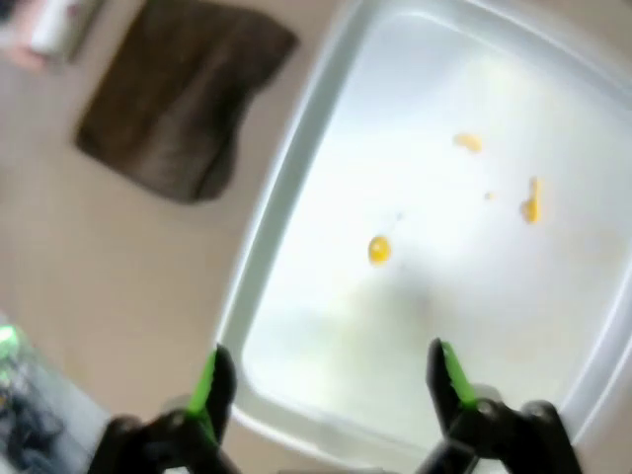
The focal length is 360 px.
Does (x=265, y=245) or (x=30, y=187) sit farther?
(x=30, y=187)

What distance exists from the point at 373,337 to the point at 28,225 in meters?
0.390

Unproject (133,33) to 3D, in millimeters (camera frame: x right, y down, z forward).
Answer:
(-172, -199, 268)

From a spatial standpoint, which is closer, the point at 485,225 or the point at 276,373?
the point at 485,225

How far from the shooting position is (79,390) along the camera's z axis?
0.330m

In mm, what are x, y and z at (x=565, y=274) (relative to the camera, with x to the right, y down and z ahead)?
(183, 22, 222)

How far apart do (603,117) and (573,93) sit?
3.3 cm

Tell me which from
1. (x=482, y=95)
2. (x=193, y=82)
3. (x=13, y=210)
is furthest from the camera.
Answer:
(x=13, y=210)

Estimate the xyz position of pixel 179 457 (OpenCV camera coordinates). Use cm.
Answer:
(-3.7, 5.8, 8.2)

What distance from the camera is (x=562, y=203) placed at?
0.220 meters

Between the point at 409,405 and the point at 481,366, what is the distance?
0.062 m

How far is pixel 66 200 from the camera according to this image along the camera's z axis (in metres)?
0.303

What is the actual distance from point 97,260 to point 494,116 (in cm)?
36.0

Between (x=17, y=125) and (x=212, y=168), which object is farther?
(x=17, y=125)

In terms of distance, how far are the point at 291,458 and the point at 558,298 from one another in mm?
255

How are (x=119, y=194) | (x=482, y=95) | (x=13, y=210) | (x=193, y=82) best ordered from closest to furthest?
(x=482, y=95)
(x=193, y=82)
(x=119, y=194)
(x=13, y=210)

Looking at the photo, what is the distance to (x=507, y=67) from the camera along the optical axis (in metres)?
0.220

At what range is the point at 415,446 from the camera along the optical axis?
251 millimetres

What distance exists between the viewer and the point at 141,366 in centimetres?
30.2

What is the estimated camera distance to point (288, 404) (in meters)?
0.266

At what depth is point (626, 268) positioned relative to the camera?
209 mm

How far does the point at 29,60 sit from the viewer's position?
245 millimetres

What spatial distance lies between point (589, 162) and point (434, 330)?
0.576 feet
